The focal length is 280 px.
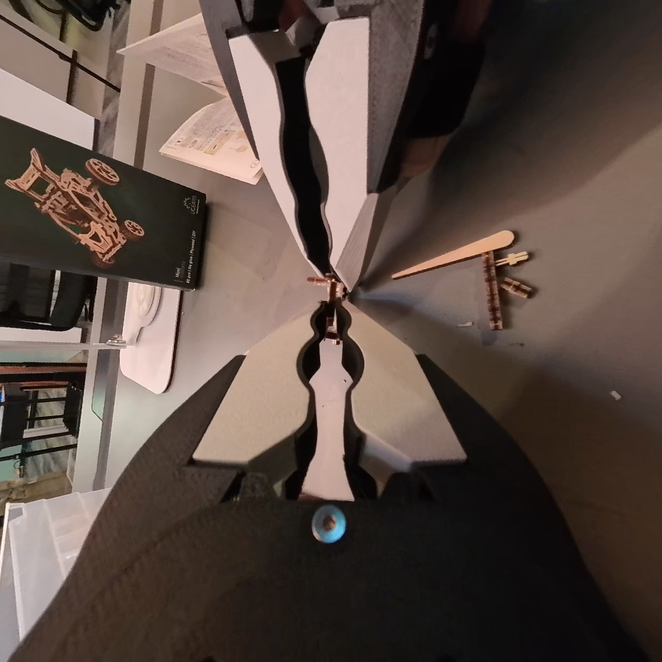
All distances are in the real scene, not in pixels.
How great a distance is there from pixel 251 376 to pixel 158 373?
0.283 m

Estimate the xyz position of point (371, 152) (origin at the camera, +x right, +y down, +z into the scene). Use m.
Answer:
(0.012, -0.055, 0.086)

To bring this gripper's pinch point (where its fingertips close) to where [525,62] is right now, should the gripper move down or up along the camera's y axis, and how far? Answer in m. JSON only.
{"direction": "up", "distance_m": 0.097}

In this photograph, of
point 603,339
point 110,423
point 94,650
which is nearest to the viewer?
point 94,650

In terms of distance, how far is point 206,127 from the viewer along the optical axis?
0.228m

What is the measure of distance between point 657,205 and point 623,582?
12.1cm

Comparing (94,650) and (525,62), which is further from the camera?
(525,62)

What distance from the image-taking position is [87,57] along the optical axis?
3819 millimetres

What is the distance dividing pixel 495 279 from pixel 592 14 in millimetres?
102

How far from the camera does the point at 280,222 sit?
8.13 inches

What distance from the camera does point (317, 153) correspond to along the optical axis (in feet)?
0.405

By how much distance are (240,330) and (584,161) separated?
21.8cm

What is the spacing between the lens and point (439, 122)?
0.092m

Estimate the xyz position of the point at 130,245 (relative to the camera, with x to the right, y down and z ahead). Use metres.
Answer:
(-0.168, -0.072, 0.233)

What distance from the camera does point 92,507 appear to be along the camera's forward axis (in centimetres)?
28.5

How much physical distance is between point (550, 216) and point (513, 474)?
0.100m

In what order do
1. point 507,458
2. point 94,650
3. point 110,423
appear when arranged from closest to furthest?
point 94,650 → point 507,458 → point 110,423

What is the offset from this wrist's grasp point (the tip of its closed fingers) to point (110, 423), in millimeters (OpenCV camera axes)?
(-327, 152, 261)

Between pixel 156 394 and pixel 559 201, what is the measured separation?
1.251 ft

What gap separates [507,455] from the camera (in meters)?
0.064

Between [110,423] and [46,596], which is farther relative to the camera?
[110,423]

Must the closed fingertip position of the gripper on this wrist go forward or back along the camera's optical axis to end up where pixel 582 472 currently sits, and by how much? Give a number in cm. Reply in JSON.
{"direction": "back", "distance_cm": 5.6}

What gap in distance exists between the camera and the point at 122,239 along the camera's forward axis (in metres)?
0.229

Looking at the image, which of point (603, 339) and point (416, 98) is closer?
point (416, 98)

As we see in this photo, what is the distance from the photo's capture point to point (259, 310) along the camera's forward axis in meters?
0.214

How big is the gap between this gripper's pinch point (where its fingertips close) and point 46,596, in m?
0.282

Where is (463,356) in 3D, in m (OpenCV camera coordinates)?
(0.058, 0.011, 0.123)
